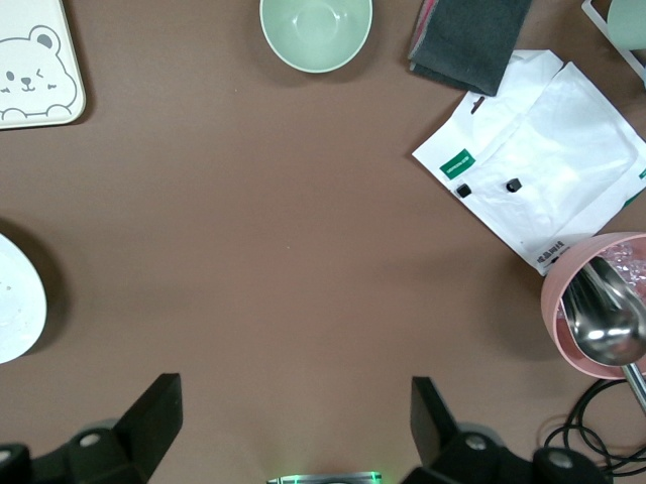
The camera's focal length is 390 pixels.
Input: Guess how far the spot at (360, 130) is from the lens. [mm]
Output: It's 499 mm away.
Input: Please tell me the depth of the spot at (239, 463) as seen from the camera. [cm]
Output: Depth: 65.3 cm.
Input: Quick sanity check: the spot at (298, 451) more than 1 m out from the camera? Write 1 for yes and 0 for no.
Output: 0
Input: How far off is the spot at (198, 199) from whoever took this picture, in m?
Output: Estimated at 0.521 m.
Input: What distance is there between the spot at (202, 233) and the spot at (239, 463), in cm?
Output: Just about 40.3 cm.
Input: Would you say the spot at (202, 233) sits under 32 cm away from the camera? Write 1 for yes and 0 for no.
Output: 0
